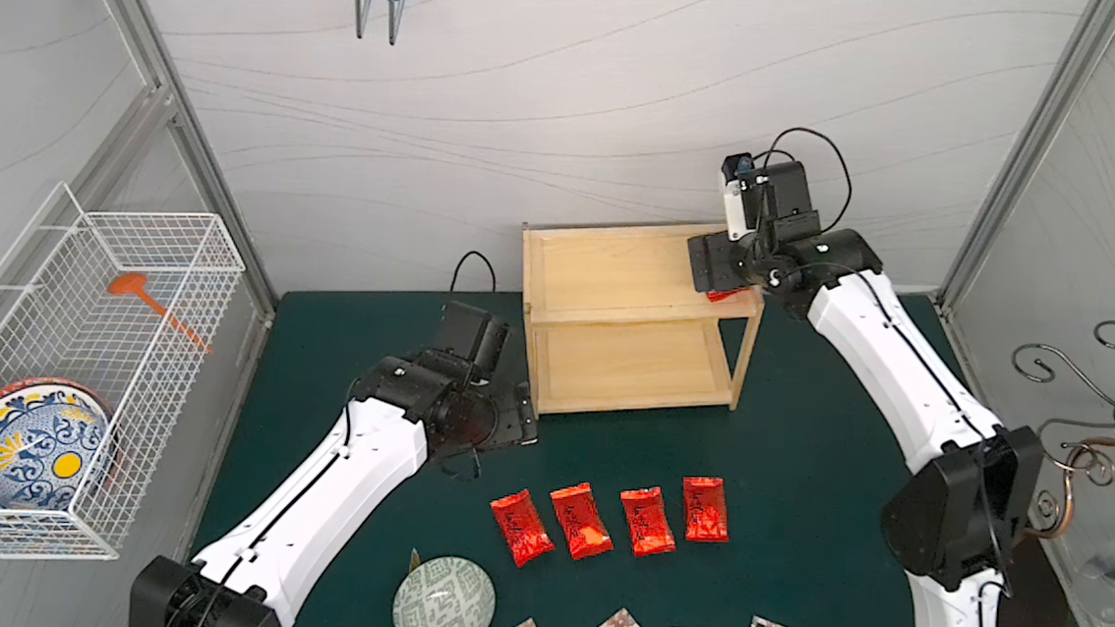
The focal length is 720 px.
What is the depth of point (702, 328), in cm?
117.1
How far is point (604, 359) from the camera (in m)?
1.126
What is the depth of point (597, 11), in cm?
90.7
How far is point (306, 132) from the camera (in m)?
1.017
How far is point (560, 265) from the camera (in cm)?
99.3
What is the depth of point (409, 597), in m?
0.860
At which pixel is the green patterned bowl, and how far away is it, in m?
(442, 607), 0.883 m
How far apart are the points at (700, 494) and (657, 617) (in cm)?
17.8
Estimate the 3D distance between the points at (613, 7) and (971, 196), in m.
0.639
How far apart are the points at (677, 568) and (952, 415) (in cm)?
46.2
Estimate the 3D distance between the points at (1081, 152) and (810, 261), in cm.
58.8
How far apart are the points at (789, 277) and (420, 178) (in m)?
0.642
